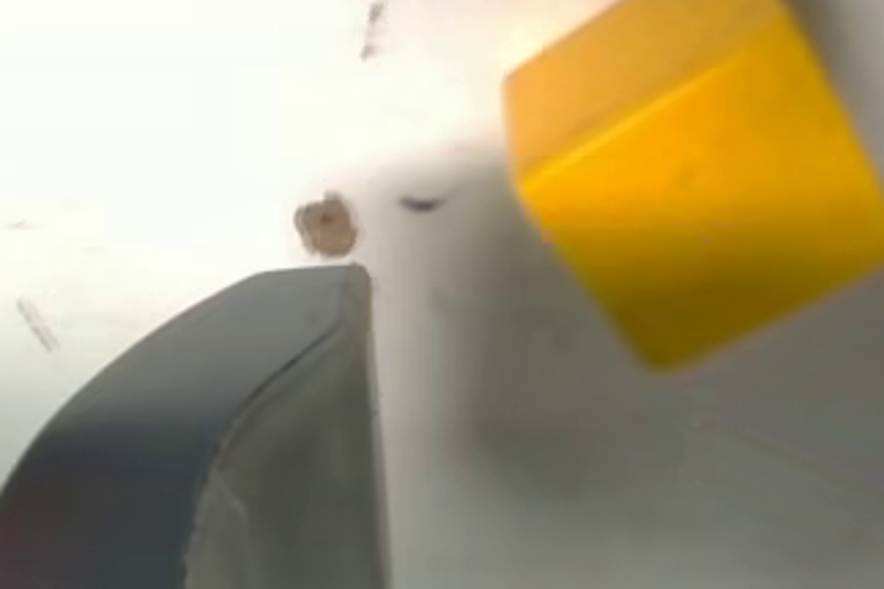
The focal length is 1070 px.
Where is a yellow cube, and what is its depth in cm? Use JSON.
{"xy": [702, 149], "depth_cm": 13.8}
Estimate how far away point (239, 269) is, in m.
0.20
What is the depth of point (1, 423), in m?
0.23
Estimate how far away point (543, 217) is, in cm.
14.6
